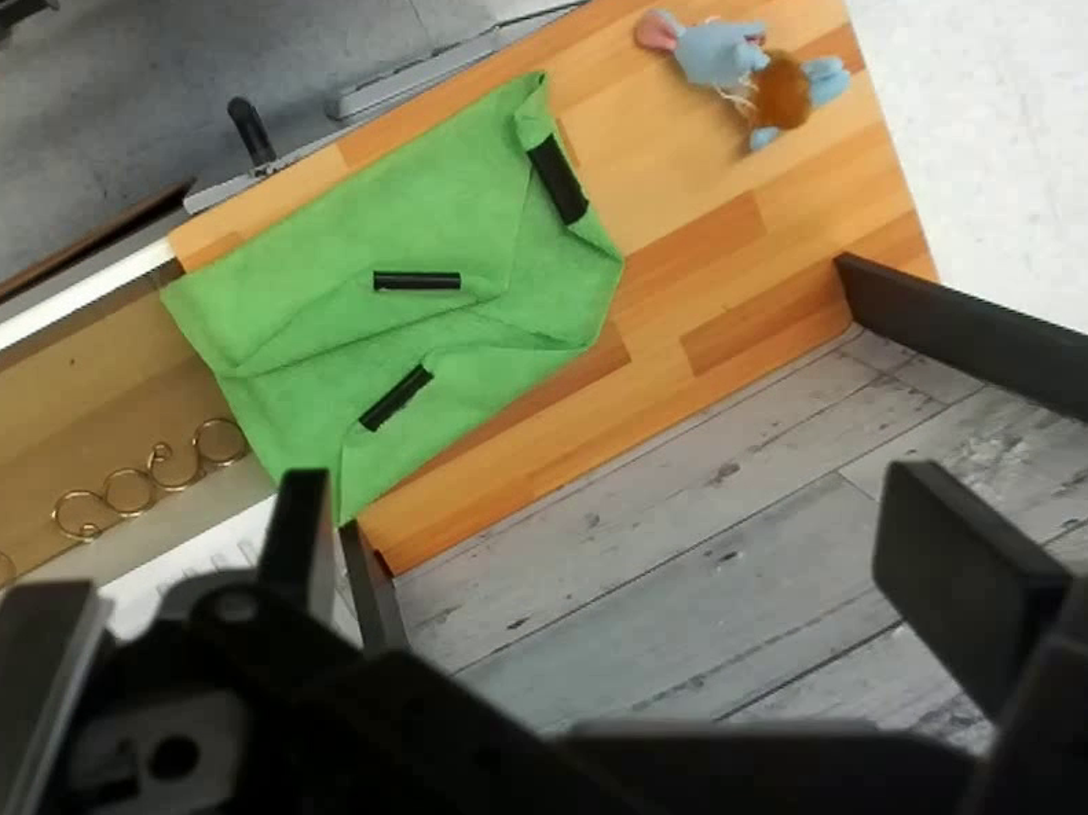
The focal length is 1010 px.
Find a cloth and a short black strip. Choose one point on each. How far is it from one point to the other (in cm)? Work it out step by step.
Cloth: at (308, 340), depth ≈ 56.6 cm
Short black strip: at (418, 378), depth ≈ 56.4 cm
Offset across the image ≈ 6.5 cm
Depth offset = 56.6 − 56.4 = 0.2 cm
Total distance = √(offset across the image² + depth offset²) = √(6.5² + 0.2²) = 6.5 cm
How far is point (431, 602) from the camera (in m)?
0.58
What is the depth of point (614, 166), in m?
0.56
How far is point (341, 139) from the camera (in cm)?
55.6
